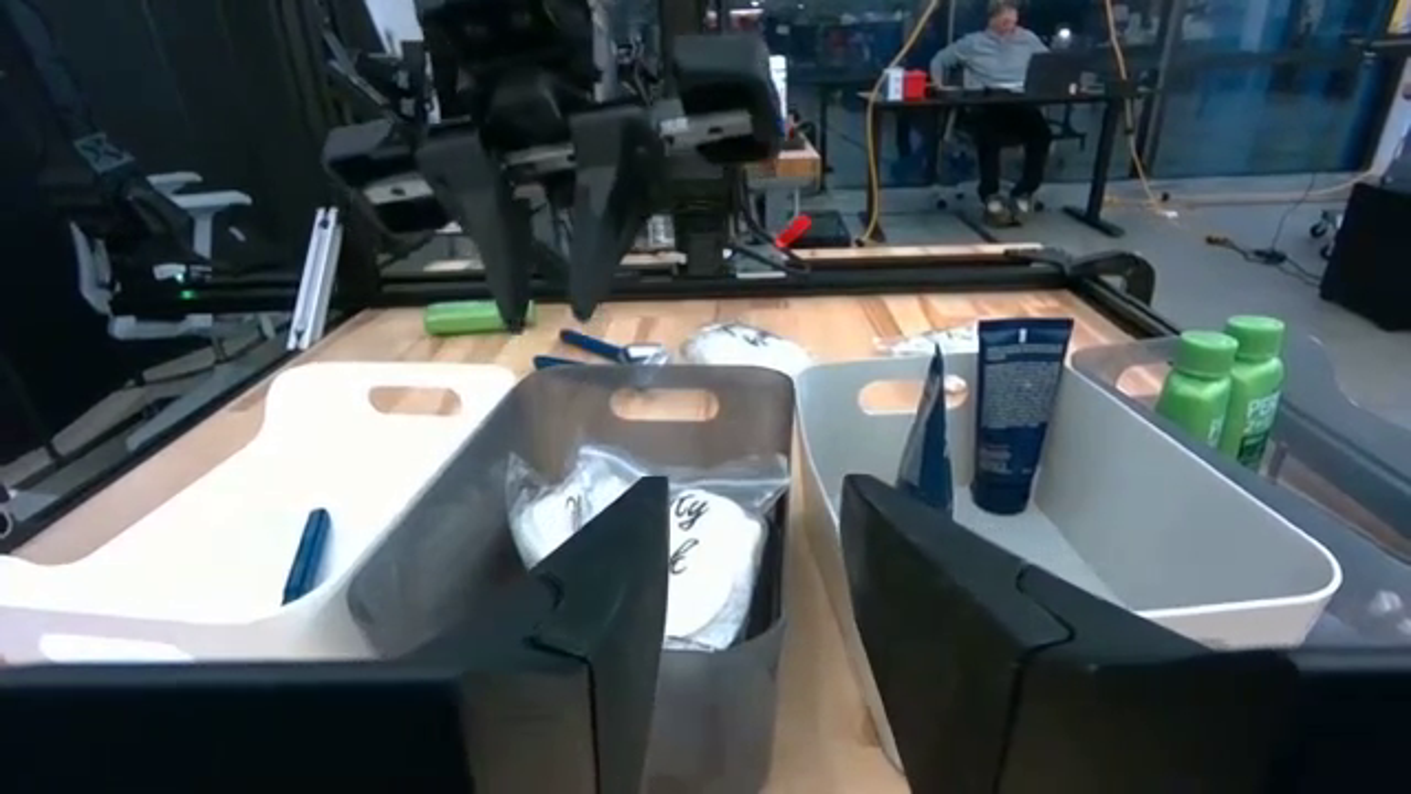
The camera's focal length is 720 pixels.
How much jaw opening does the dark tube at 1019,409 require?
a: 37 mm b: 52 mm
a
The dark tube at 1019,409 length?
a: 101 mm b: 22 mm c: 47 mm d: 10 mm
a
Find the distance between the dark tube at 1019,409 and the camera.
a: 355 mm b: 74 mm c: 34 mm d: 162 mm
a
